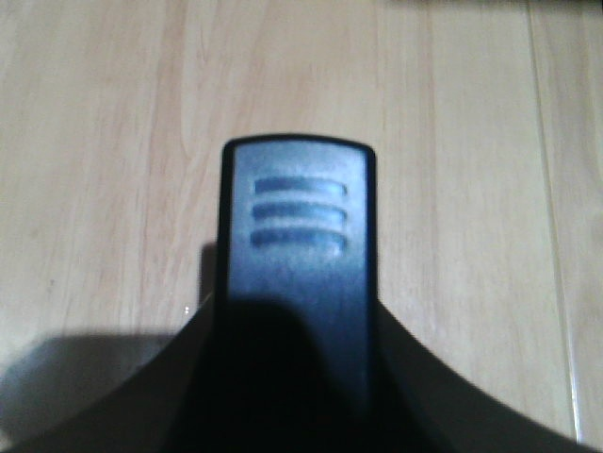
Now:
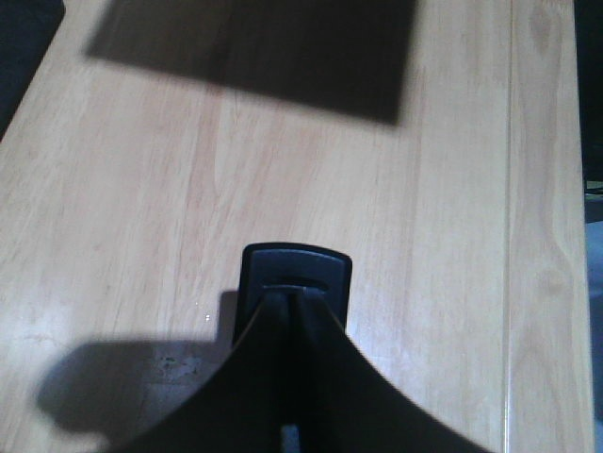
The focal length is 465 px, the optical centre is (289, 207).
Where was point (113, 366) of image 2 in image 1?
[65, 384]
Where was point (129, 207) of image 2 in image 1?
[74, 178]
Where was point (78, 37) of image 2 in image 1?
out of view
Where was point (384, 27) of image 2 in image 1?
out of view
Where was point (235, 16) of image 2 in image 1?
out of view
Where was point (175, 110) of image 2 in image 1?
[126, 57]
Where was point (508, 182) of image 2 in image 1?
[539, 117]
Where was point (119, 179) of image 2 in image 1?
[58, 145]
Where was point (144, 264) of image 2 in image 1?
[99, 249]
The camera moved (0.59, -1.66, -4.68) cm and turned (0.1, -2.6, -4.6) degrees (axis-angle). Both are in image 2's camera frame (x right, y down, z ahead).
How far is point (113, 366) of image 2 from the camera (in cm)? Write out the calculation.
Match in image 1: (65, 384)
Lens distortion: small
Without the rotation = (65, 384) rotated by (-0.1, 2.6, 4.6) degrees = (77, 364)
Parallax in x = 77 - 113 = -36 px
Pixels from centre = 77 - 289 = -212 px
Depth = (focal length * move right - pixels from centre * move ahead) / parallax = (465 * 0.59 - (-212) * (-4.68)) / (-36) = (274.35 - 992.16) / (-36) = -717.81 / (-36) = 19.9 cm
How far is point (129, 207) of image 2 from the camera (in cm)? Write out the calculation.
Match in image 1: (74, 178)
Lens distortion: small
Without the rotation = (74, 178) rotated by (-0.1, 2.6, 4.6) degrees = (102, 163)
Parallax in y = 163 - 207 = -44 px
Pixels from centre = 163 - 207 = -44 px
Depth = (focal length * move down - pixels from centre * move ahead) / parallax = (465 * (-1.66) - (-44) * (-4.68)) / (-44) = (-771.9 - 205.92) / (-44) = -977.82 / (-44) = 22.2 cm
